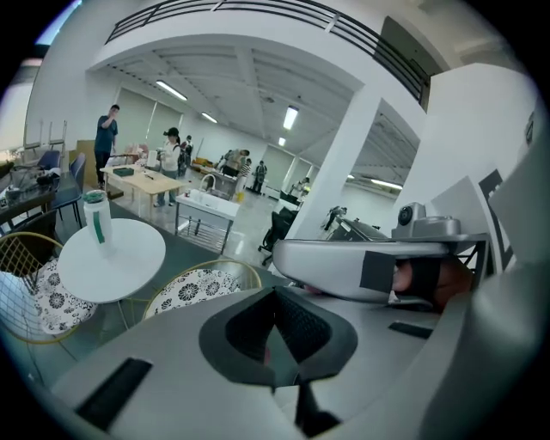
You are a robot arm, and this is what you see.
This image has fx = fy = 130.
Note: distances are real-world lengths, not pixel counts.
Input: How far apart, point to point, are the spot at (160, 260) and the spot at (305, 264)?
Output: Roughly 64cm.
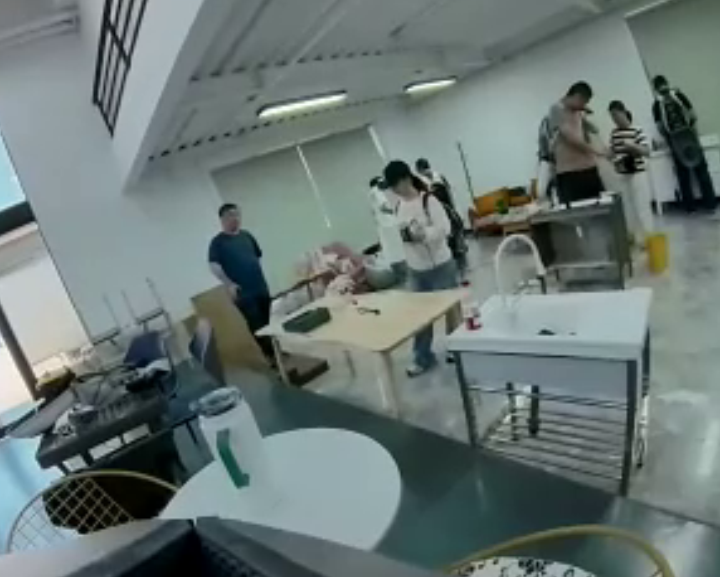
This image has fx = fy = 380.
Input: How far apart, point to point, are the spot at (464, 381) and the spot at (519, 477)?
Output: Roughly 48cm.
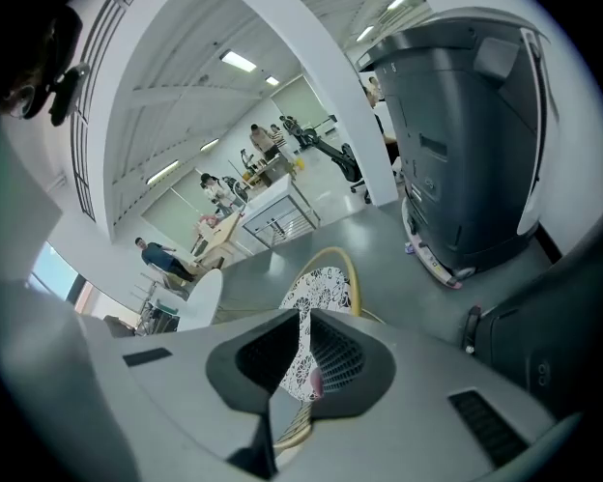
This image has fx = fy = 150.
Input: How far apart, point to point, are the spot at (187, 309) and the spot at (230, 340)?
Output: Roughly 67cm.
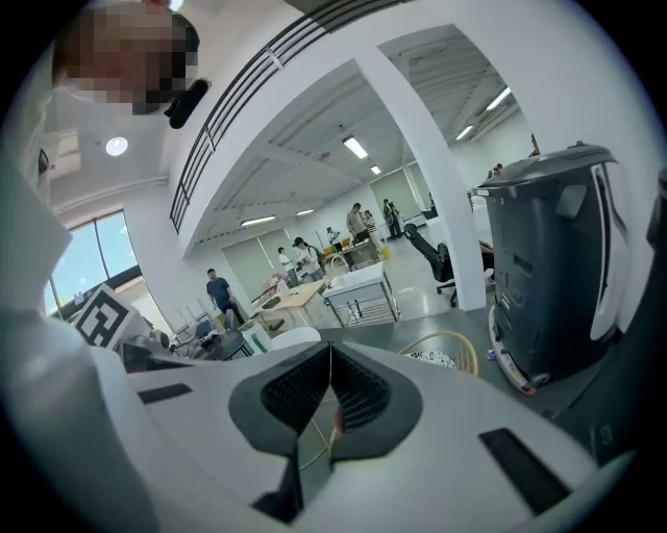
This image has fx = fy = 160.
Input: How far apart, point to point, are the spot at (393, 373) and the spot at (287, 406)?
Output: Roughly 6cm.
